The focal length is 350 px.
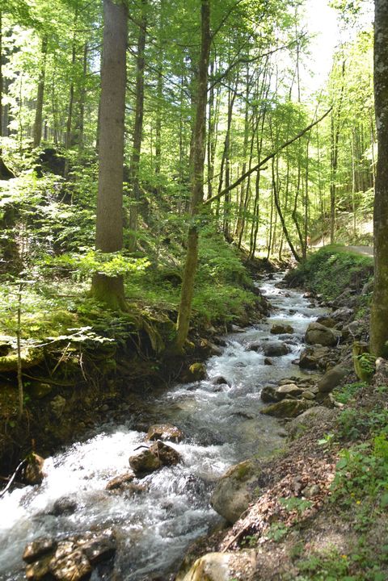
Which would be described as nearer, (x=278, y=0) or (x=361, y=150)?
(x=278, y=0)

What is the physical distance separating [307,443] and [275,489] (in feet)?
2.98

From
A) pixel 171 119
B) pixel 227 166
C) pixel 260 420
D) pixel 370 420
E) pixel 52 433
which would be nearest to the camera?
pixel 370 420

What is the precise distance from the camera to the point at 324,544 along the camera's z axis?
2.50 meters

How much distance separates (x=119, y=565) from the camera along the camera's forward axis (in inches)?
142

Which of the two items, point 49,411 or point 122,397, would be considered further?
point 122,397

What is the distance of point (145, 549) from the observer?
3793 mm

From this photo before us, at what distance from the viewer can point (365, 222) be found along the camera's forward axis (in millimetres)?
28719

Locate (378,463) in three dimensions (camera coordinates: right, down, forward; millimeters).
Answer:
(1545, 1450, 2951)

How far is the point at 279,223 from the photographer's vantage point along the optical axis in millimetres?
31094

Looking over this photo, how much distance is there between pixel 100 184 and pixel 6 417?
4.73m

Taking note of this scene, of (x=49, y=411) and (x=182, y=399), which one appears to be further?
(x=182, y=399)

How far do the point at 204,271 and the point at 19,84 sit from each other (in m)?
12.0

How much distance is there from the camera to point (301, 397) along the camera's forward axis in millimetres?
7055

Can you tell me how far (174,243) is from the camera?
1670cm

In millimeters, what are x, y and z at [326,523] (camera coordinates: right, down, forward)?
(1008, 1779, 2691)

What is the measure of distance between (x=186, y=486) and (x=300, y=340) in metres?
7.32

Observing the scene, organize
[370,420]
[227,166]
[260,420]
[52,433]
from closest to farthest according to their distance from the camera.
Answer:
1. [370,420]
2. [52,433]
3. [260,420]
4. [227,166]

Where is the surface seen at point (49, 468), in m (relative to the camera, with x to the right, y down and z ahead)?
(-2.02, 2.50, 4.95)

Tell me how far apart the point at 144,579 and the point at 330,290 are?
1553cm

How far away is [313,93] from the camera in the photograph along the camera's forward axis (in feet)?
69.8

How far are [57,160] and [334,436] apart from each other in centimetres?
1786

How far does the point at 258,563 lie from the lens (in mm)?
2553
